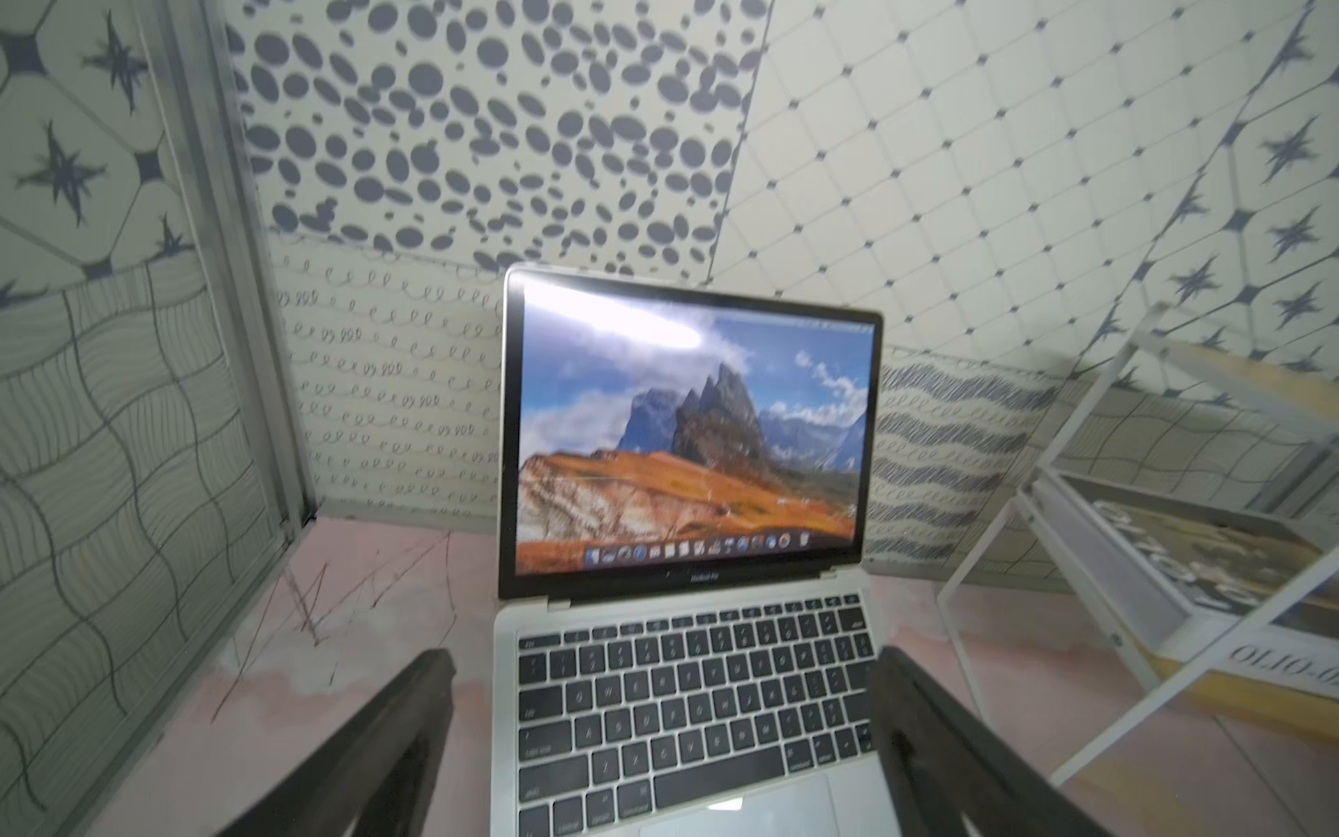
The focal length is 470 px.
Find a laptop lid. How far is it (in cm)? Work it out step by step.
Location: (690, 405)
Endpoints: (685, 587), (693, 290)
Size in pixels = √((693 - 685)² + (587 - 290)²) = 297 px
True size ≈ 20.6 cm
Depth = focal length · true size / size in pixels = 470 · 20.6 / 297 = 32.6 cm
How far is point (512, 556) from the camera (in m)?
0.31
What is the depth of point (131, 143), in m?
0.31
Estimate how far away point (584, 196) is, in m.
0.40
